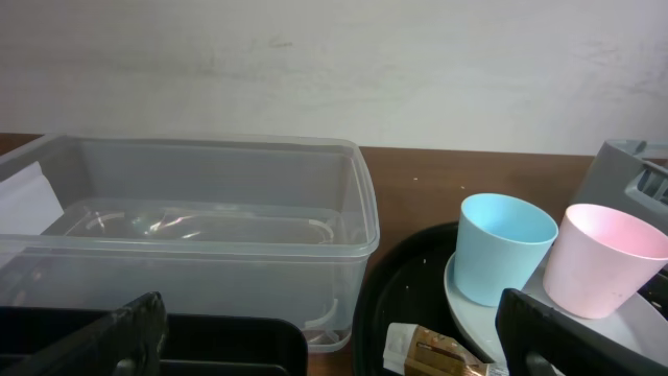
Horizontally in the photo, is the path from the tub @ (188, 210) to the cups @ (502, 251) to the right or to the left?
right
To reach the tub @ (188, 210), which is stationary, would the cups @ (502, 251) move closer to the camera or farther from the camera?
farther
